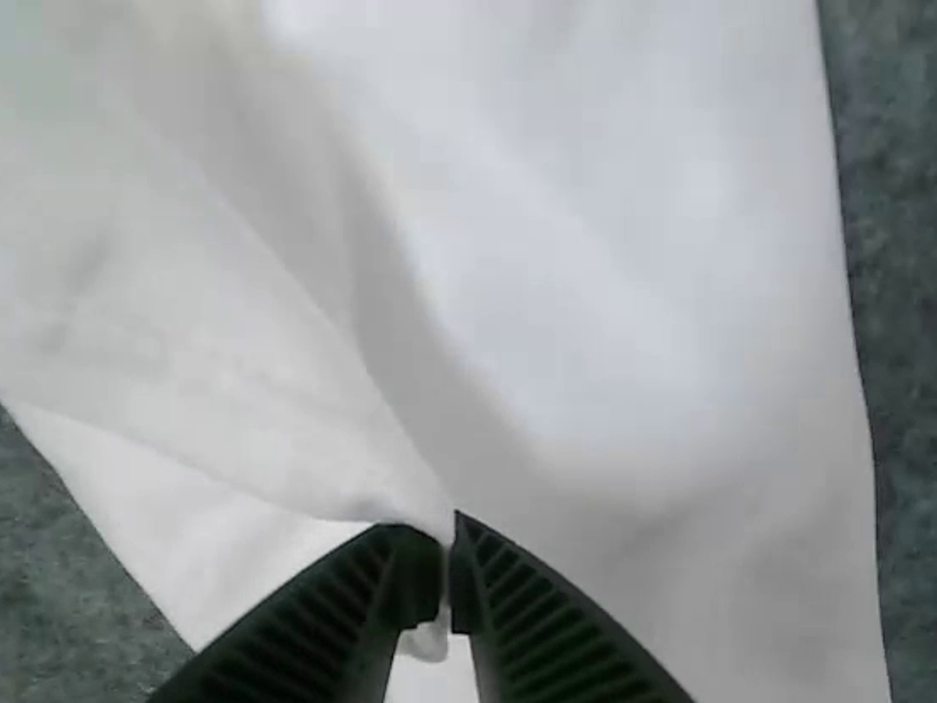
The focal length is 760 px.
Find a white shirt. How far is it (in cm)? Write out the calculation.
Location: (612, 305)
Endpoints: (7, 405), (861, 405)
Apparent span = 861 − 7 = 854 px
Physical span ≈ 15.5 cm
Depth = focal length × physical span / apparent span = 760 × 15.5 / 854 = 13.8 cm
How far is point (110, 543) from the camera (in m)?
0.15
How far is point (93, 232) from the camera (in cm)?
12.3
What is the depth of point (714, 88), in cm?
12.3
